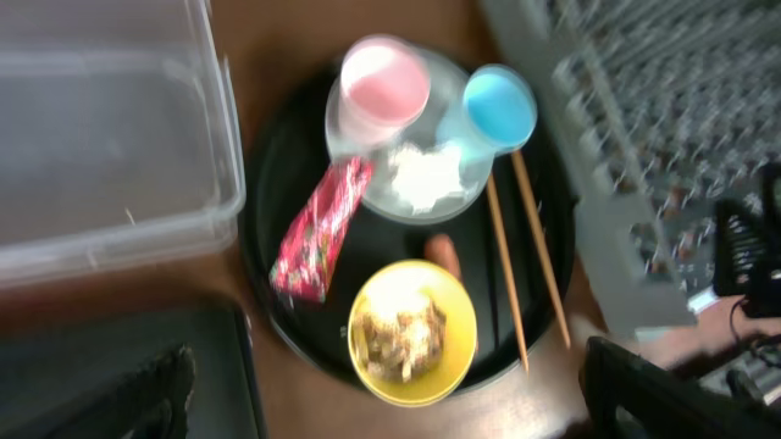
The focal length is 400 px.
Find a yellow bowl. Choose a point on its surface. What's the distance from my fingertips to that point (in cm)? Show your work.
Where the fingertips would meet: at (387, 360), depth ≈ 9.5 cm
Yellow bowl: at (408, 276), depth ≈ 37.3 cm
Ahead = object depth − fingertip depth = 37.3 − 9.5 = 27.8 cm
Right of the fingertips ≈ 1.7 cm
Down from the fingertips ≈ 1.9 cm
Straight-line distance = √(ahead² + right² + down²) = √(27.8² + 1.7² + 1.9²) = 27.9 cm
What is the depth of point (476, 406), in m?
0.407
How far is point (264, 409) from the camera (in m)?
0.344
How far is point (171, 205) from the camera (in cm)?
34.5
